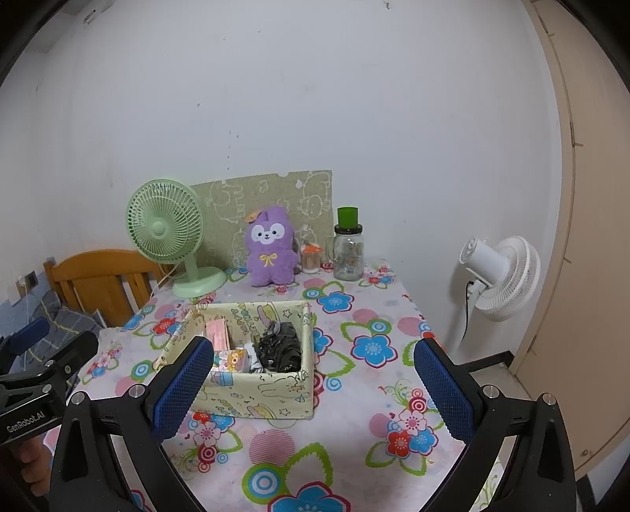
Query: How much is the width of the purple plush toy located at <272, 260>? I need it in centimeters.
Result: 12.5 cm
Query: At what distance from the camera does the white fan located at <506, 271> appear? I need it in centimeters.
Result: The white fan located at <506, 271> sits about 57.2 cm away.
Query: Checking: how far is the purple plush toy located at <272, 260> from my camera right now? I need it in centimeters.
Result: Somewhere near 62.3 cm.
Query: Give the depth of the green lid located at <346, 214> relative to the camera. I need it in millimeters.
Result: About 579 mm.
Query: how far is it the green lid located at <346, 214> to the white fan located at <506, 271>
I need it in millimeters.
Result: Approximately 531 mm.
